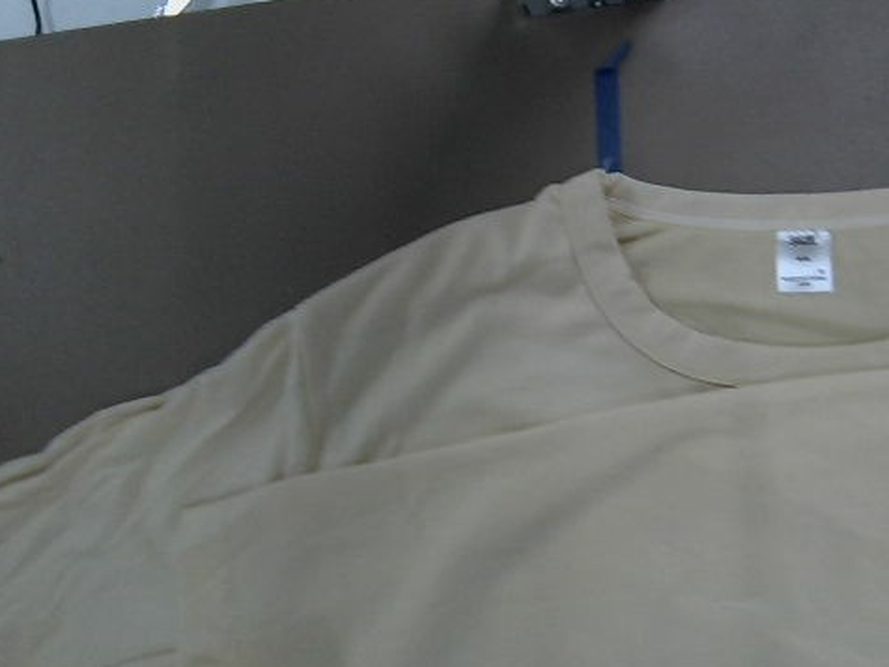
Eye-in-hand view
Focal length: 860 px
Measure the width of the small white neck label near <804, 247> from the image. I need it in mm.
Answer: ~21 millimetres
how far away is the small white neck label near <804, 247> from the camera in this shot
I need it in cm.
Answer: ~33.8 centimetres
